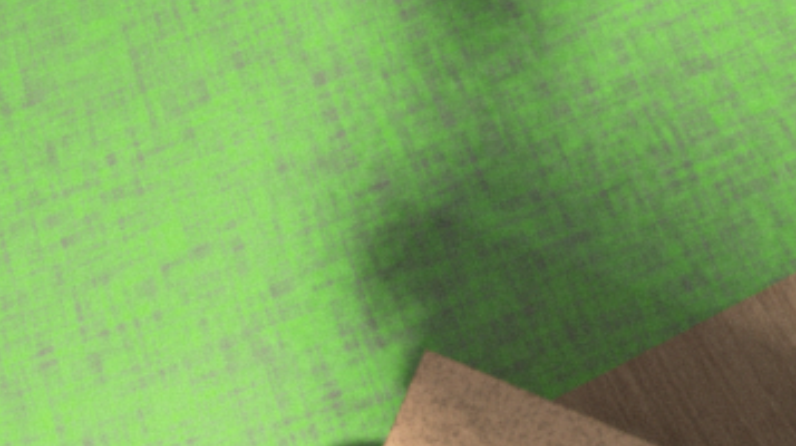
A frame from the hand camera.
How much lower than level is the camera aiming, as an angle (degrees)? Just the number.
69
